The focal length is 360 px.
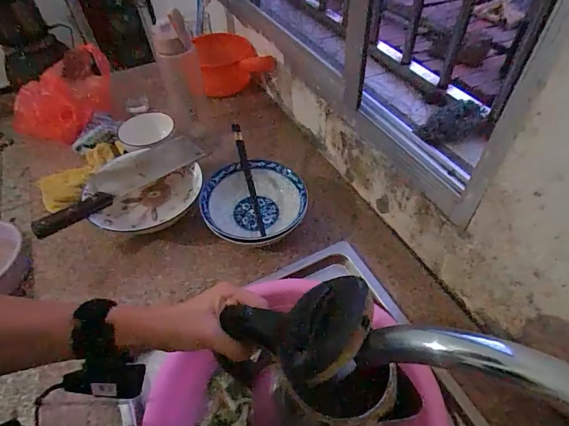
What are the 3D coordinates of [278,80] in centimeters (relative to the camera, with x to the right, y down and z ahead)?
(-1.4, -30.6, 82.3)

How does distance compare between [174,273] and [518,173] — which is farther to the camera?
[174,273]

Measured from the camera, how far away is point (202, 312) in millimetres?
343

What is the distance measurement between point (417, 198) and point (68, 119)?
724mm

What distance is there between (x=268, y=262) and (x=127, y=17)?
1619 millimetres

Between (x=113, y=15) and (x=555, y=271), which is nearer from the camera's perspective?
(x=555, y=271)

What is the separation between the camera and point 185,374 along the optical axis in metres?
0.522

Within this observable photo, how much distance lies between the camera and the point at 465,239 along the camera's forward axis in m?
0.473

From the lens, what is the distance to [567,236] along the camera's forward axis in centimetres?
34.2

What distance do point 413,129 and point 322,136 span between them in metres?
0.207

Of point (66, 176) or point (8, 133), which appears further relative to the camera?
point (8, 133)

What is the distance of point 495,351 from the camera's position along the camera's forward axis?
18.6 centimetres

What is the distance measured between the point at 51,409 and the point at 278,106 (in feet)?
2.338

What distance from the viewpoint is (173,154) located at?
2.191 feet

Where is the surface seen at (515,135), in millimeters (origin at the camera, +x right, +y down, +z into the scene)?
(233, -78, 355)

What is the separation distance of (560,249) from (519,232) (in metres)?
0.043

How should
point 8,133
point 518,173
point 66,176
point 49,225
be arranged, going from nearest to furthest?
point 518,173 < point 49,225 < point 66,176 < point 8,133

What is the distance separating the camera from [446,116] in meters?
0.572

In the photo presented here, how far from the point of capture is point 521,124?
345mm

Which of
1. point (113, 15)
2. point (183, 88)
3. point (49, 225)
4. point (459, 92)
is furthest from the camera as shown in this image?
point (113, 15)

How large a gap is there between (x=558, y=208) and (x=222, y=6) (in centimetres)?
83.9

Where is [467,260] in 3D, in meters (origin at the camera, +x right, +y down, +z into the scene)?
(0.251, 0.065, 0.484)

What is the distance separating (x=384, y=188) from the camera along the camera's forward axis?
603mm
